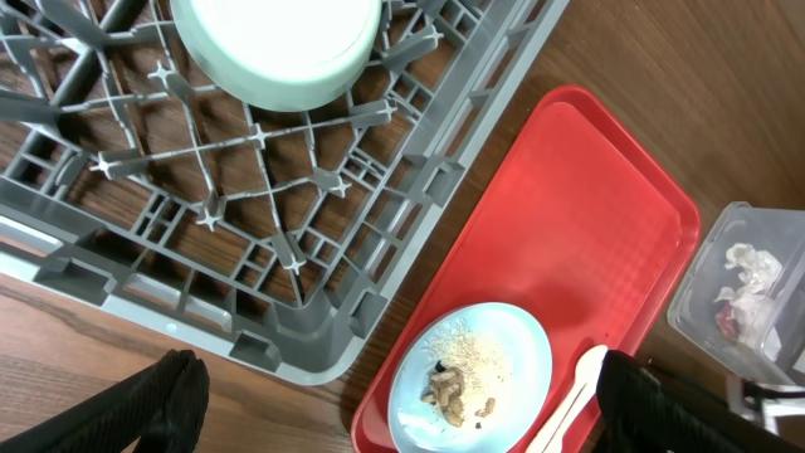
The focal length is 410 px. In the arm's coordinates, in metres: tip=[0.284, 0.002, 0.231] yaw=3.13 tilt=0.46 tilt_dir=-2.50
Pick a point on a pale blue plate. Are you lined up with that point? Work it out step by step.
Pale blue plate: pixel (423, 433)
Where the gripper would land: (288, 216)
Offset right in the image ≈ 0.121 m
Offset up in the image ≈ -0.225 m
Image right, in the arm's axes = (cos(yaw), sin(yaw)) = (cos(3.13), sin(3.13)) = (-1.000, 0.012)
Image up, in the arm's axes = (-sin(yaw), cos(yaw)) = (-0.012, -1.000)
Move = offset right * image right + offset up * image up = 0.121 * (-1.000, 0.012) + (-0.225) * (-0.012, -1.000) = (-0.118, 0.226) m
New position = tip + move = (0.284, 0.002) + (-0.118, 0.226) = (0.166, 0.228) m
Distance to move = sqrt((-0.118)^2 + 0.226^2) = 0.255 m
Lined up (within 0.02 m)? 0.255 >= 0.02, so no
